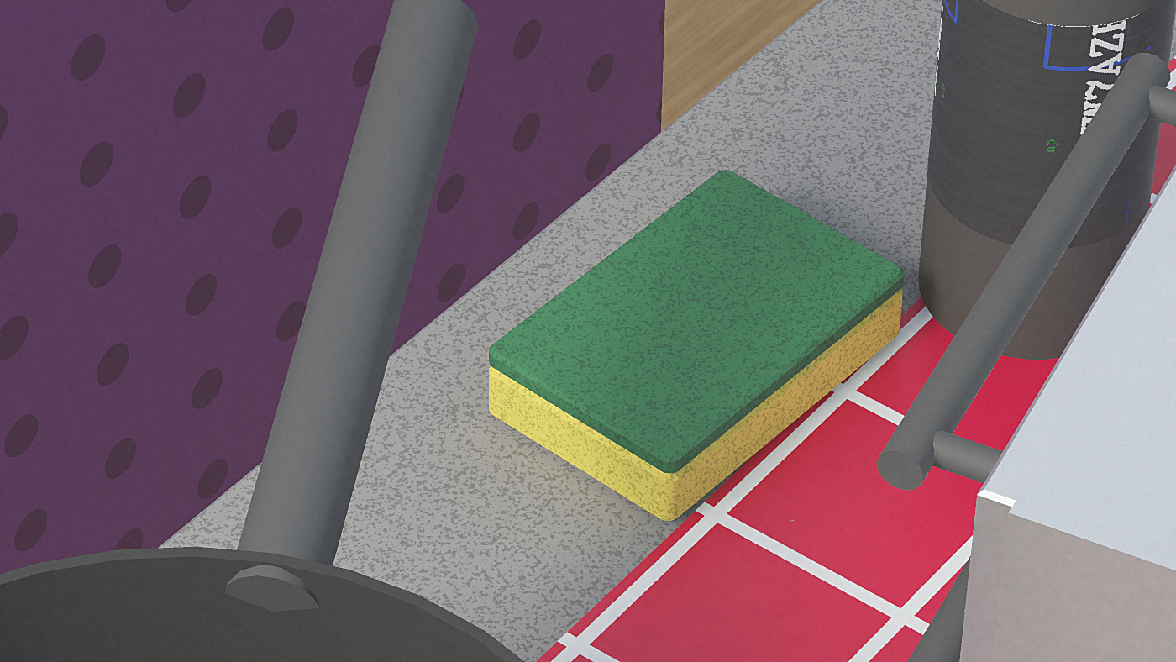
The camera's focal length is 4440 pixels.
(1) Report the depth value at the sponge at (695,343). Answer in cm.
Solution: 116.0 centimeters.
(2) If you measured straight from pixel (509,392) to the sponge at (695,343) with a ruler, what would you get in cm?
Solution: 5.0 centimeters.
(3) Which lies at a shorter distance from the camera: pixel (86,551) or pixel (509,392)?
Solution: Pixel (509,392).
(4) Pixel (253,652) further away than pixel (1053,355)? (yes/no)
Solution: No.
